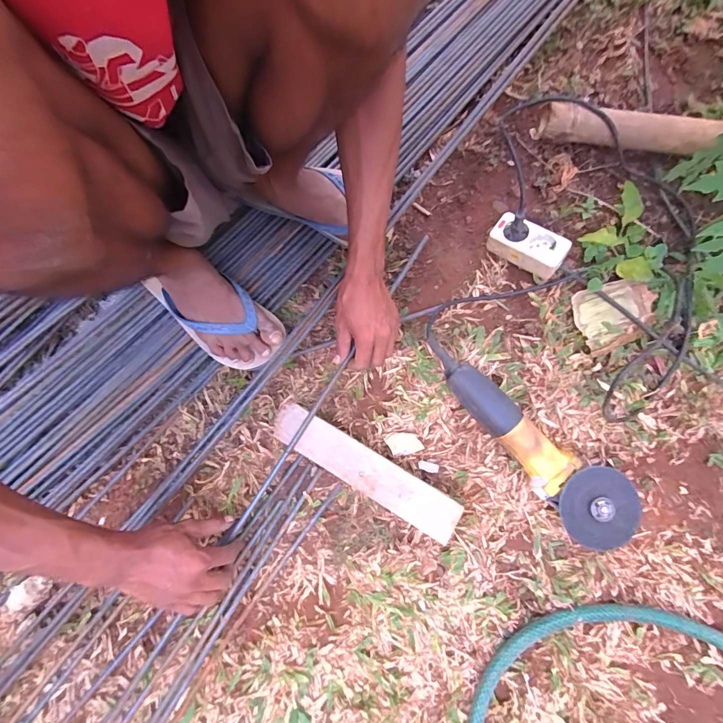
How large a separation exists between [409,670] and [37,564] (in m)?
0.457

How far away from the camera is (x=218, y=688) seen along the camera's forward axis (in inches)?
18.88

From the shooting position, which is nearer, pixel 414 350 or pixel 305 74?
pixel 305 74

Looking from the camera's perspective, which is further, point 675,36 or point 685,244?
point 675,36

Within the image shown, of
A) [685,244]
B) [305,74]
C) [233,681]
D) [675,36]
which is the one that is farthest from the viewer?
[675,36]

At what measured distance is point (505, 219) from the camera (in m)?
0.587

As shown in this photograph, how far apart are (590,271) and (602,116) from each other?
25.1 centimetres

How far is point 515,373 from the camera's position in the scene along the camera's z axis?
57.3cm

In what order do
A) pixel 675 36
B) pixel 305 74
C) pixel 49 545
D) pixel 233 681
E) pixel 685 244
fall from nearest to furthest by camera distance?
pixel 305 74 → pixel 49 545 → pixel 233 681 → pixel 685 244 → pixel 675 36

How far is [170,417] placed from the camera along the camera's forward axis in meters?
0.583

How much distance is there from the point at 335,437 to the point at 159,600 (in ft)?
0.877

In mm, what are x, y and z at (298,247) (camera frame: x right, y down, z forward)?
(-103, -188, 615)

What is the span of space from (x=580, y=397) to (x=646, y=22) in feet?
2.250

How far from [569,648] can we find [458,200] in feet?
2.259

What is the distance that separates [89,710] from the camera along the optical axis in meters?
0.475

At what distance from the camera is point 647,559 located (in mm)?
535

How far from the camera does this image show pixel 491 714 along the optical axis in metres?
0.501

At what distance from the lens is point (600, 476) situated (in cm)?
47.8

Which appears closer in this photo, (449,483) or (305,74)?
(305,74)

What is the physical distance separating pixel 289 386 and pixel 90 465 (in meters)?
0.328

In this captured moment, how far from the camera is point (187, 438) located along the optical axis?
0.564m

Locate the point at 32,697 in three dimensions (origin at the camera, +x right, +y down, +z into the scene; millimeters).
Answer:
(-417, 427, 474)

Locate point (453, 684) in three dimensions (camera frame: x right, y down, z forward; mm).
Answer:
(124, 437, 505)
